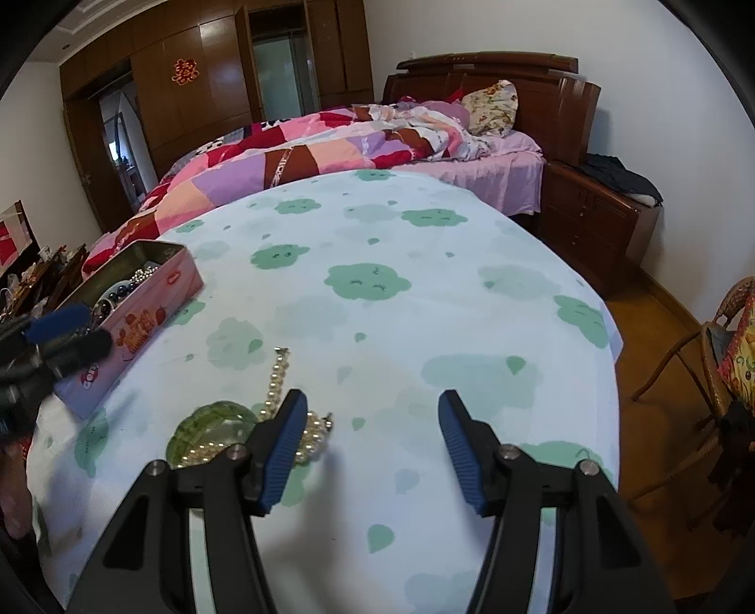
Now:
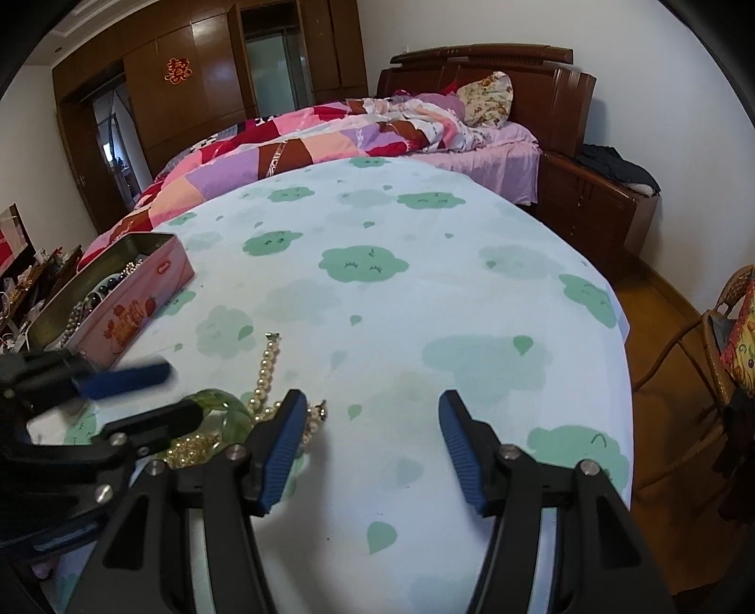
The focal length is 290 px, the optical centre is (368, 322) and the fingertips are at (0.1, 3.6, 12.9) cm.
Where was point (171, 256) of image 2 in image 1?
[181, 267]
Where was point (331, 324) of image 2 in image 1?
[337, 340]
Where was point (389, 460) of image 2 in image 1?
[390, 468]
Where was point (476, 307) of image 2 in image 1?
[474, 327]
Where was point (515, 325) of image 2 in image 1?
[510, 346]
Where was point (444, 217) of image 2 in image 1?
[447, 235]
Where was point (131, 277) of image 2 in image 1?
[142, 287]
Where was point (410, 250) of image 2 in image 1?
[413, 268]
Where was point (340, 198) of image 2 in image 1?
[346, 212]
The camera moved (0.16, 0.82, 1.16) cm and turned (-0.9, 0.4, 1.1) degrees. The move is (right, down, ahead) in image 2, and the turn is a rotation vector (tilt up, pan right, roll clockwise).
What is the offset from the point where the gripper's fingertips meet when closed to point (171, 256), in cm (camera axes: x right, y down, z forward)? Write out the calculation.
Same point in image 1: (181, 267)
Lens distortion: too large to triangulate
Depth ≈ 22.2 cm
Right of the camera ≈ -18.6 cm
Down from the camera ≈ -6.2 cm
From the fingertips = (right, down, depth) − fingertips = (-18.6, -6.2, 22.2) − (0.1, 3.6, 12.9) = (-18.7, -9.8, 9.3) cm
Between the fingers? no
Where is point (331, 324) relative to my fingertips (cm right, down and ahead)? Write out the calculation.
Same point in image 1: (337, 340)
Lens distortion: small
Without the rotation = (337, 340) rotated by (0.9, -0.4, -1.1) degrees = (335, 336)
Disparity in y = 336 − 324 = 12 px
Pixels from centre = 336 − 322 = 14 px
Depth = (focal length × move down − pixels from centre × move ahead) ÷ disparity = (290 × 0.82 − 14 × 1.16) ÷ 12 = (237.8 − 16.24) ÷ 12 = 221.56 ÷ 12 = 18.5 cm
Right of the camera = (x − centre x) × depth ÷ focal length = (331 − 368) × 18.5 ÷ 290 = -2.4 cm
Down from the camera = (y − centre y) × depth ÷ focal length = (324 − 322) × 18.5 ÷ 290 = 0.1 cm
From the fingertips = (right, down, depth) − fingertips = (-2.4, 0.1, 18.5) − (0.1, 3.6, 12.9) = (-2.5, -3.5, 5.6) cm
Between the fingers? no
